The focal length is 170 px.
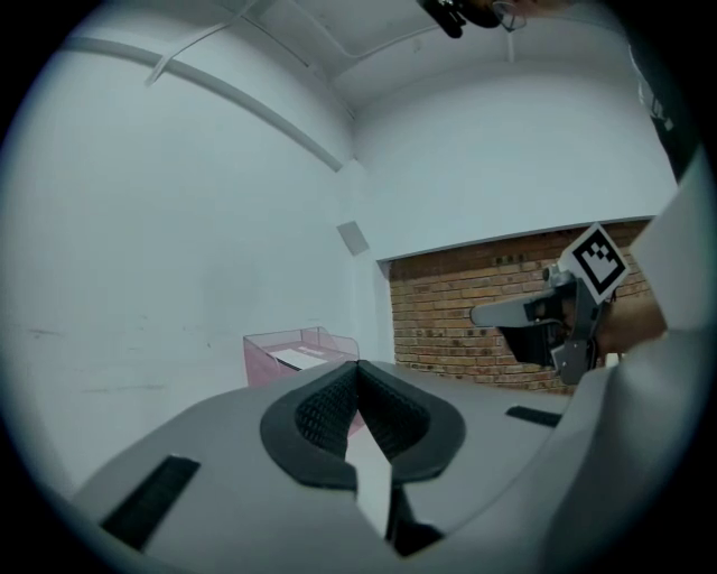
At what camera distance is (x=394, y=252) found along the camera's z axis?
985mm

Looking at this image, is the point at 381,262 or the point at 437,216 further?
the point at 381,262

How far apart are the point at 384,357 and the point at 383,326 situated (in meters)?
0.19

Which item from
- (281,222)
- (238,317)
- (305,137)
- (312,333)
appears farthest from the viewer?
(305,137)

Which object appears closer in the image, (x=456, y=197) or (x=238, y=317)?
(x=238, y=317)

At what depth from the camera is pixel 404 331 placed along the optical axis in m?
1.06

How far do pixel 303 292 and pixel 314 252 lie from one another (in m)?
0.21

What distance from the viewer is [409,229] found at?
94.5cm

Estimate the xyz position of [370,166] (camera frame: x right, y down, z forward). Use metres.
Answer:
(0.093, -0.879, 1.100)

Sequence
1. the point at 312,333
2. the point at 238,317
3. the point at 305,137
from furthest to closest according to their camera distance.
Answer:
1. the point at 305,137
2. the point at 312,333
3. the point at 238,317

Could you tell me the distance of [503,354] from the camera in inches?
28.76

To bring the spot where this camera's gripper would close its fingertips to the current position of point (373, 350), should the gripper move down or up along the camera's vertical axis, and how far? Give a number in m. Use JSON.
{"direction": "down", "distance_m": 0.336}

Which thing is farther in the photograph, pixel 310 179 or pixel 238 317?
pixel 310 179

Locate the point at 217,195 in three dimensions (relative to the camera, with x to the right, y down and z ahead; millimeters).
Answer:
(-493, -316, 454)

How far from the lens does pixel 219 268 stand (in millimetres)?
460

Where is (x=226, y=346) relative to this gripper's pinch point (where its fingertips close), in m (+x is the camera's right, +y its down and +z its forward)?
(-0.432, 0.148, 0.340)

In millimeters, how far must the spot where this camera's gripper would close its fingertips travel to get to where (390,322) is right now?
1032

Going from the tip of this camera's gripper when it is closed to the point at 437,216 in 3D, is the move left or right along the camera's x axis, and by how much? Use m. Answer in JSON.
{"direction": "right", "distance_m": 0.441}

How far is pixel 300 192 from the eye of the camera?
0.79m

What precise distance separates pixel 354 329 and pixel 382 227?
0.67 m

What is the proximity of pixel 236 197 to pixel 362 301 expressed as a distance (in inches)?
32.33

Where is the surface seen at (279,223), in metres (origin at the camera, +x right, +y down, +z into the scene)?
(-0.340, -0.267, 0.674)

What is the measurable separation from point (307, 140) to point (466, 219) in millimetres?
1007

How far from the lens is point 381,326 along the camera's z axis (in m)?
1.01

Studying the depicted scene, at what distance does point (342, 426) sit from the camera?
0.08 meters

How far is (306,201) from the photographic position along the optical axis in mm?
814

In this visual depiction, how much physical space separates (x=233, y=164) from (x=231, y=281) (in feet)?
1.55
